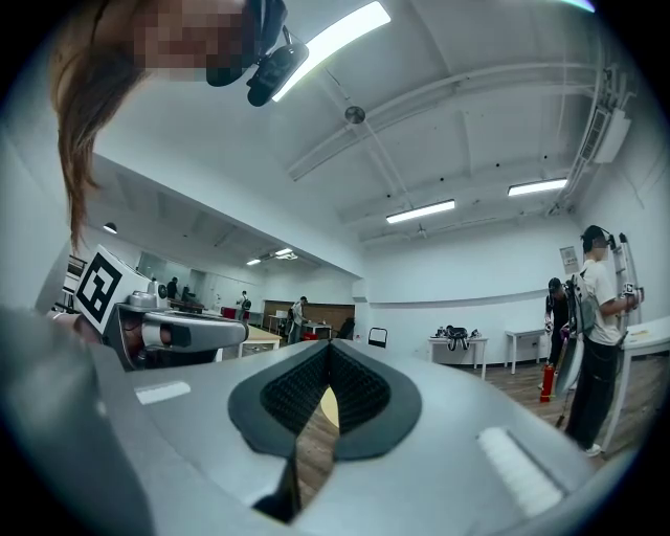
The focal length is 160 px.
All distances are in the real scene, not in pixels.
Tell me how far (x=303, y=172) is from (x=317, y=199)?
25.22 inches

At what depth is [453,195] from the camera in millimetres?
2176

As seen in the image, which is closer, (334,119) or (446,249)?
(334,119)

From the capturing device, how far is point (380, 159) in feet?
6.780

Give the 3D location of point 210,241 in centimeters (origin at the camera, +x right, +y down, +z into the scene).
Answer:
(-449.2, -81.7, 502.6)

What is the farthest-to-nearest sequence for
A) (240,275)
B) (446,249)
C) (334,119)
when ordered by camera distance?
(240,275) > (446,249) > (334,119)

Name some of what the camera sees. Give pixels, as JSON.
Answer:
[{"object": "red fire extinguisher", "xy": [546, 381]}]

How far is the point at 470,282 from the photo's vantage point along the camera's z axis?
246.1 centimetres

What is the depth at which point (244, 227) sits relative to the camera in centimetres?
192.6

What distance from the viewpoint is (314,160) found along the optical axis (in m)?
2.144

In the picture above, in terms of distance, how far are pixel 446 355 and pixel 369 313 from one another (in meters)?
1.889

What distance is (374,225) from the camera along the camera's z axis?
11.615 feet

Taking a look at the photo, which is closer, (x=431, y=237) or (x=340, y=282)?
(x=431, y=237)

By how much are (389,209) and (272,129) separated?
2393mm

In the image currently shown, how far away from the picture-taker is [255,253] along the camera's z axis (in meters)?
5.516

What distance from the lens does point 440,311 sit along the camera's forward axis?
2731mm

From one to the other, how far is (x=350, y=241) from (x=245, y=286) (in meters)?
4.540

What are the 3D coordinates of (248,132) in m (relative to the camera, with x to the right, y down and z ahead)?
(-1.175, -1.854, 1.702)
